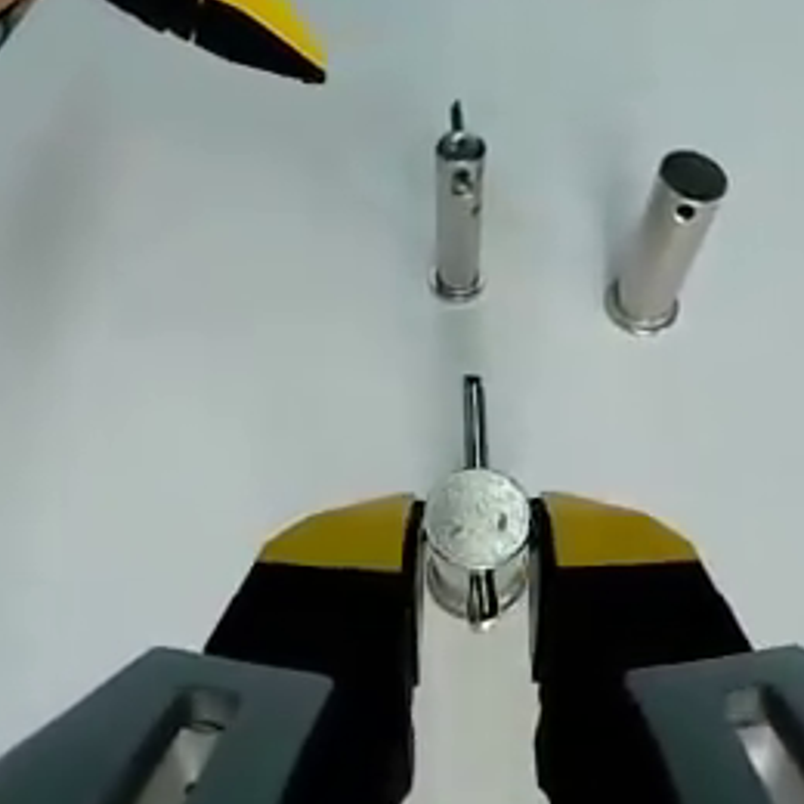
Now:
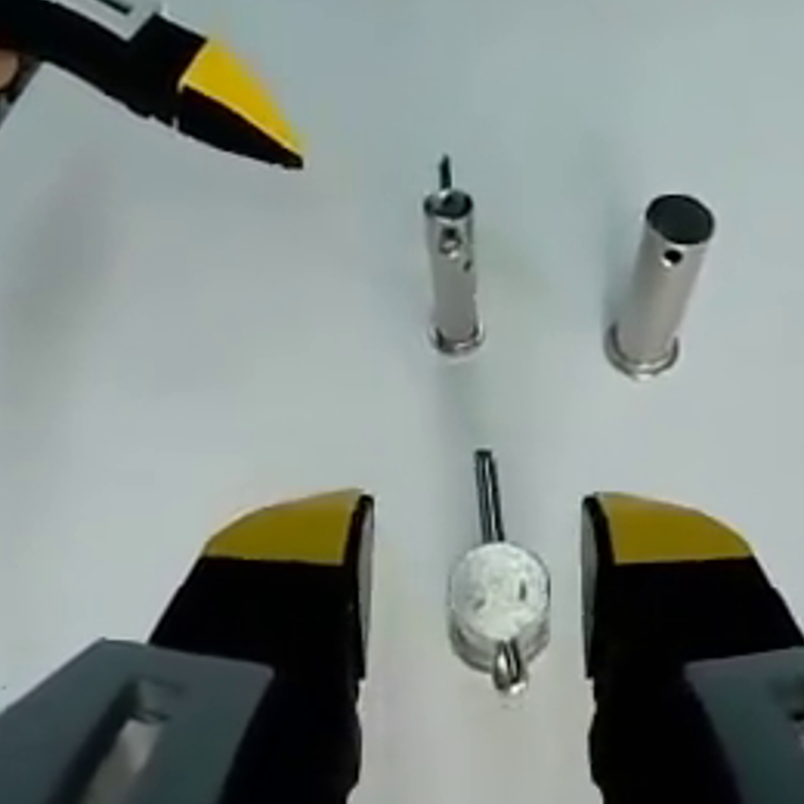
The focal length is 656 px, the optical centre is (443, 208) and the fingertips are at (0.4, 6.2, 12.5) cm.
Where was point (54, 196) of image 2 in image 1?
[54, 120]
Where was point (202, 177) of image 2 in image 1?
[211, 105]
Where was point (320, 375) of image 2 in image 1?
[318, 317]
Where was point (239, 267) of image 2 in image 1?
[242, 203]
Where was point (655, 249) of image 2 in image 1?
[666, 204]
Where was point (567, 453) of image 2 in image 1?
[562, 405]
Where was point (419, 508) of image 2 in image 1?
[410, 449]
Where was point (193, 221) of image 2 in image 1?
[197, 153]
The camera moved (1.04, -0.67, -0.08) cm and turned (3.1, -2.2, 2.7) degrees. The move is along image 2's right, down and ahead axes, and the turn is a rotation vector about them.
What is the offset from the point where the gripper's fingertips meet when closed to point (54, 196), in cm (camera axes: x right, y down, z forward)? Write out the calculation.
Same point in image 1: (54, 120)
Lens distortion: too large to triangulate
Estimated depth ≈ 28.7 cm
Right of the camera ≈ -19.5 cm
Down from the camera ≈ -0.6 cm
From the fingertips = (right, down, depth) - fingertips = (-19.5, -0.6, 28.7) - (0.4, 6.2, 12.5) = (-19.9, -6.8, 16.2) cm
Between the fingers? no
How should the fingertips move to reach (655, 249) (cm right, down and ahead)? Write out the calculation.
Same point in image 1: (666, 204)
Lens distortion: small
Corrected for the turn = (666, 204) rotated by (-3.1, 2.2, -2.7) degrees = (695, 228)
Disparity in x = 695 - 655 = 40 px
Pixels from centre = 695 - 443 = 252 px
Depth = (focal length × move right - pixels from centre × move ahead) / disparity = (656 × 1.04 - 252 × (-0.08)) / 40 = (682.24 - (-20.16)) / 40 = 702.4 / 40 = 17.6 cm
Right of the camera ≈ 5.9 cm
Down from the camera ≈ 1.1 cm
From the fingertips = (right, down, depth) - fingertips = (5.9, 1.1, 17.6) - (0.4, 6.2, 12.5) = (5.5, -5.1, 5.1) cm
Between the fingers? no
